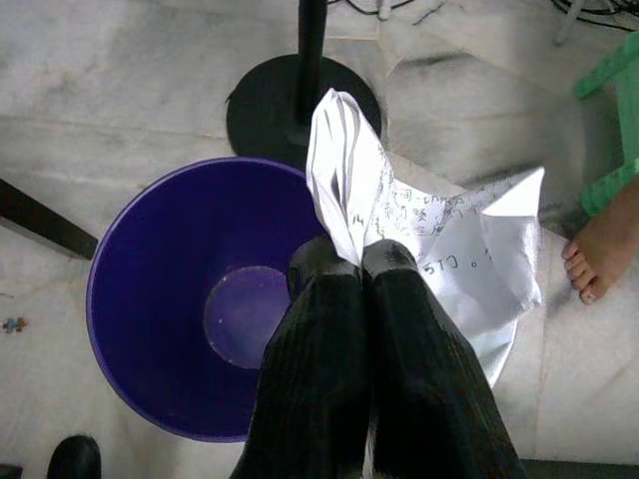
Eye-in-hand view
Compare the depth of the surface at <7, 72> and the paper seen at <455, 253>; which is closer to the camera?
The paper seen at <455, 253>
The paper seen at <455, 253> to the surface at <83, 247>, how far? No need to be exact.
26 inches
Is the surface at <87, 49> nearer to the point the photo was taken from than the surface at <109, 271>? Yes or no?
No
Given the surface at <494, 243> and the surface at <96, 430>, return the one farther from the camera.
The surface at <96, 430>
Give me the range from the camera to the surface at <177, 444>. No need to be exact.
24 inches
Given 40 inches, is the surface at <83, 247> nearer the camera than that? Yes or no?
Yes
